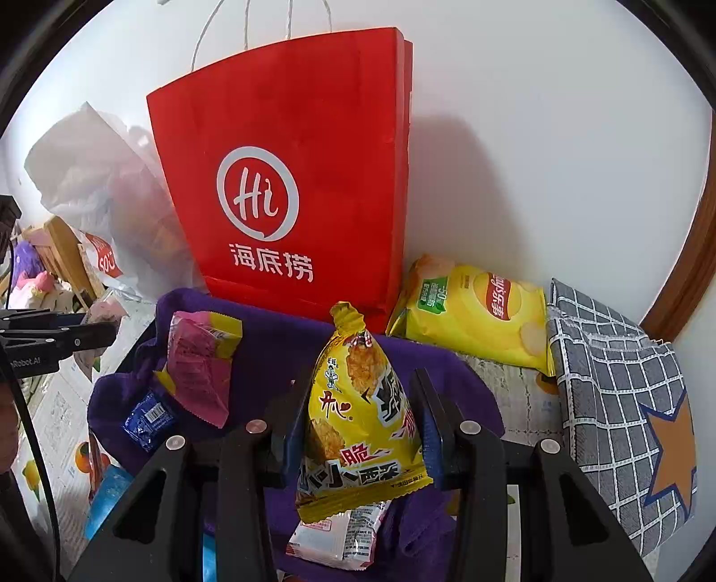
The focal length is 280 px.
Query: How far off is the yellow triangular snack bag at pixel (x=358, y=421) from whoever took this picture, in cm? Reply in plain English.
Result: The estimated depth of the yellow triangular snack bag at pixel (x=358, y=421) from the camera is 7.9 cm.
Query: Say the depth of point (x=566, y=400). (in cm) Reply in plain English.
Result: Measured from the camera, point (x=566, y=400) is 18.0 cm away.
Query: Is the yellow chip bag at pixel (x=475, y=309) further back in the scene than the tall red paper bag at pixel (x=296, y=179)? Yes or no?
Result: Yes.
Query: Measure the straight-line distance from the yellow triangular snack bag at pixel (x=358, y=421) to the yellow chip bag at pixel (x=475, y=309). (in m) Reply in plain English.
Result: The estimated distance from the yellow chip bag at pixel (x=475, y=309) to the yellow triangular snack bag at pixel (x=358, y=421) is 0.213 m.
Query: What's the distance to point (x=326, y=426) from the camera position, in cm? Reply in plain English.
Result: The z-distance from the camera to point (x=326, y=426) is 8.0 cm.
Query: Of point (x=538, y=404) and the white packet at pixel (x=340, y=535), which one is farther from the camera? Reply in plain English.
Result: Measured from the camera, the farther of the white packet at pixel (x=340, y=535) and point (x=538, y=404) is point (x=538, y=404).
